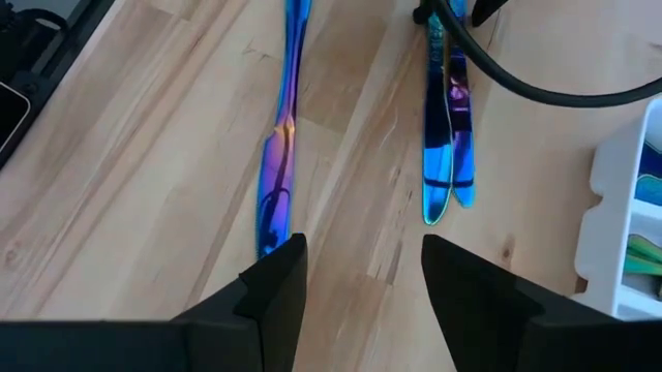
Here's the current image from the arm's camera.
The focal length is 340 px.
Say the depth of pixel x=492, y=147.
The camera is separated from pixel x=492, y=147 by 0.235 m.
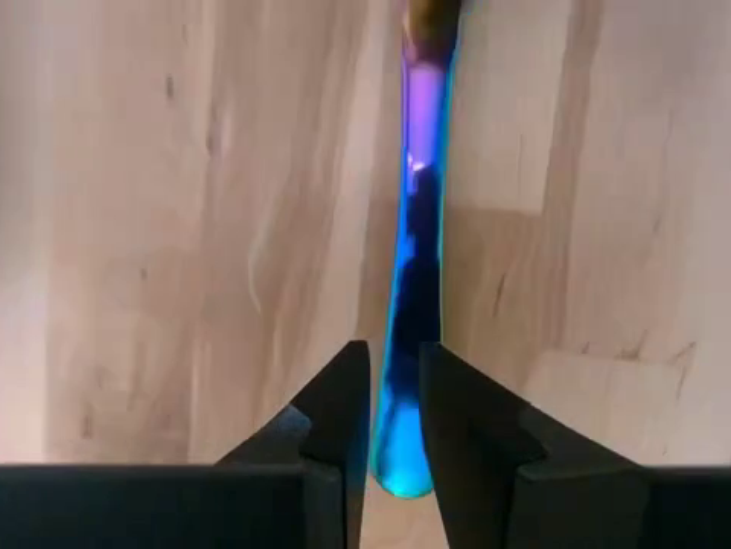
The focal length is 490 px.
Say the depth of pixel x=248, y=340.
The camera is separated from pixel x=248, y=340 by 0.134 m.
